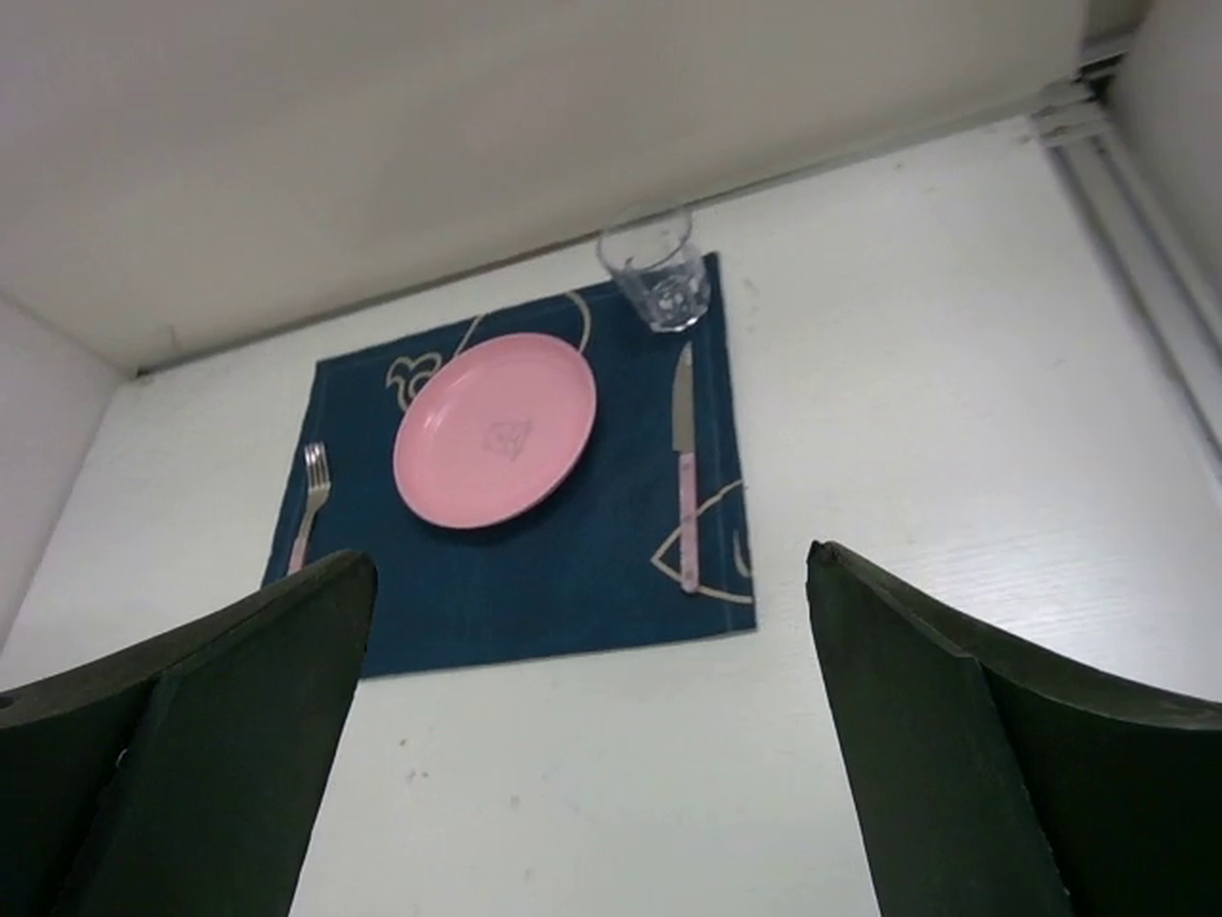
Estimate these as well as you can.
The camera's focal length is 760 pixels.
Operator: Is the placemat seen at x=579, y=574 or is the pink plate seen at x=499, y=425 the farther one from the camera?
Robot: The pink plate
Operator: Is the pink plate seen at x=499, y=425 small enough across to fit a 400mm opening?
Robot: Yes
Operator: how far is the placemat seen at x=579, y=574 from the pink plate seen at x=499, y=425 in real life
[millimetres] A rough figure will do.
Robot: 177mm
